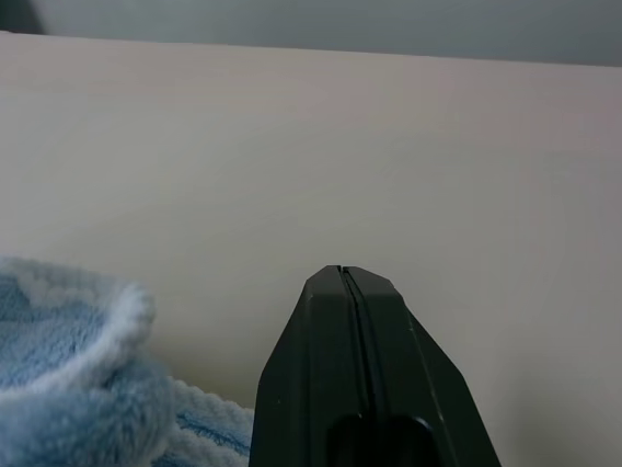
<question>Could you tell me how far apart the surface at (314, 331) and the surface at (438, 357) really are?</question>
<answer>19 mm</answer>
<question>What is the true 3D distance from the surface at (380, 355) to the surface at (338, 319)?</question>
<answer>9 mm</answer>
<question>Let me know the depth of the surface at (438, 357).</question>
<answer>67 mm</answer>
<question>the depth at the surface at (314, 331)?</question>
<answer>68 mm</answer>
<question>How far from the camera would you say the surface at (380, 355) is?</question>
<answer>65 mm</answer>
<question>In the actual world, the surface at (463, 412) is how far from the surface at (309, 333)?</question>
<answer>24 mm</answer>
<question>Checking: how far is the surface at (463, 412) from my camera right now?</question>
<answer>61 mm</answer>
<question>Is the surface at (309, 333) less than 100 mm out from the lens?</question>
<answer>yes</answer>
